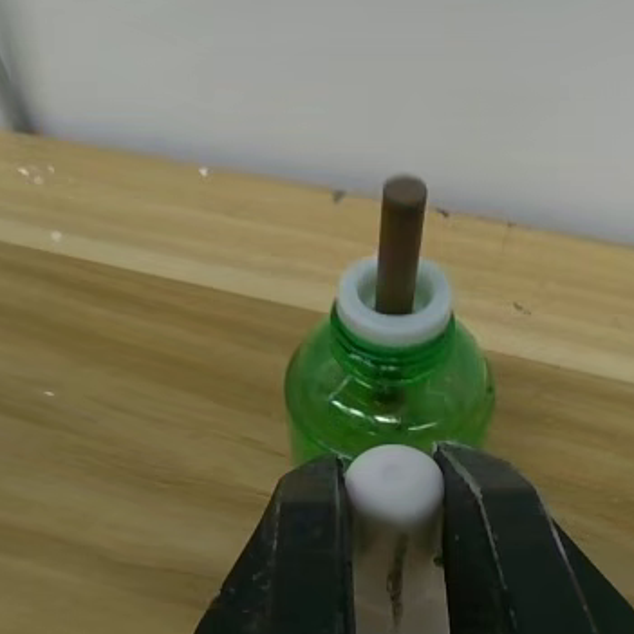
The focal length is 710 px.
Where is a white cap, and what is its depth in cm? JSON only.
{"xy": [394, 486], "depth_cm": 8.9}
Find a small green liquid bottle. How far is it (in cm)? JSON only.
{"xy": [374, 378], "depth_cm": 11.3}
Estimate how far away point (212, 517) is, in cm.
17.1
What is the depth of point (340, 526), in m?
0.08
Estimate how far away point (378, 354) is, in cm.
11.0
